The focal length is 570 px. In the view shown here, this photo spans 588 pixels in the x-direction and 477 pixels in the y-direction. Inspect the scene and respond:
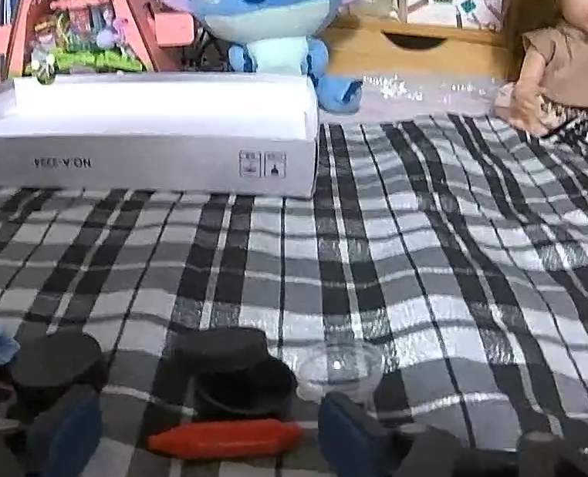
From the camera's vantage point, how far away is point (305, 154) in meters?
0.325

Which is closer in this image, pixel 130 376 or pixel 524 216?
pixel 130 376

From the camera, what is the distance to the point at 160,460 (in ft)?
0.518

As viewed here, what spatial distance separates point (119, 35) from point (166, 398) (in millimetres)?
445

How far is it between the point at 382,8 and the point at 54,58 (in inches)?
14.69

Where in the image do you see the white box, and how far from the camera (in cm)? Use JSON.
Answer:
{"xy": [96, 159], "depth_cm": 32.4}

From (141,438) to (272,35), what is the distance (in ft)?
1.455

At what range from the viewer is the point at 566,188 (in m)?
0.377

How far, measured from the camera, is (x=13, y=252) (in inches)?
10.25

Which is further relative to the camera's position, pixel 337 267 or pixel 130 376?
pixel 337 267

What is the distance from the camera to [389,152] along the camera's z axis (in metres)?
0.412

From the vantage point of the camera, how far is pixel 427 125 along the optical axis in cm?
45.1

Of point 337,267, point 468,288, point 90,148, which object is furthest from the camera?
point 90,148

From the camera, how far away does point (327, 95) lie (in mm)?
538

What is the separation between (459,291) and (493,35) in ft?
1.584

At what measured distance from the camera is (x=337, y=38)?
2.035 ft

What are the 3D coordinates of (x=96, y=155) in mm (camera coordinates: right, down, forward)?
(-115, -50, 323)

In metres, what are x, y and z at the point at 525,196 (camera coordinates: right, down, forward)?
(0.160, -0.029, 0.374)
